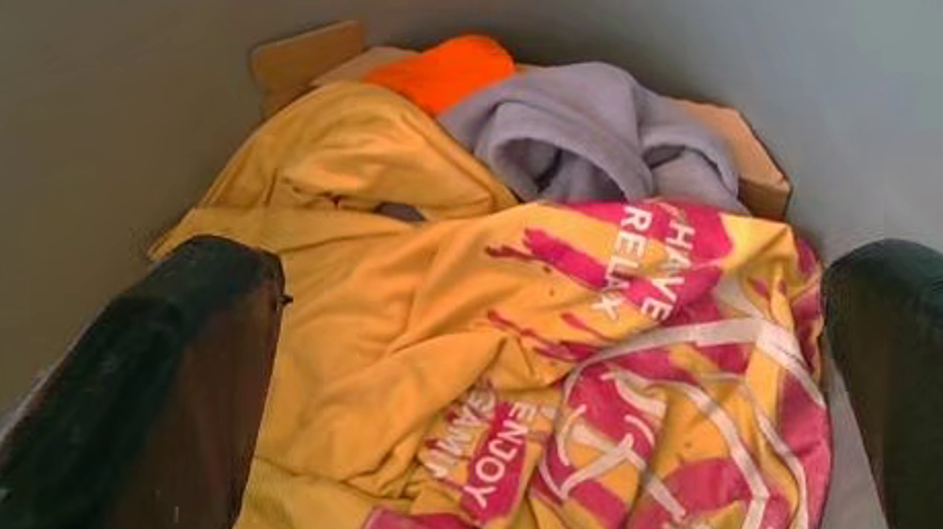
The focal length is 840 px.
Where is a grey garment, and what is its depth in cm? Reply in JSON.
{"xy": [564, 134], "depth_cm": 29.4}
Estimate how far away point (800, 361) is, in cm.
29.2
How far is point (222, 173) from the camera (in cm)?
36.9
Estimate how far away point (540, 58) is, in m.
0.356
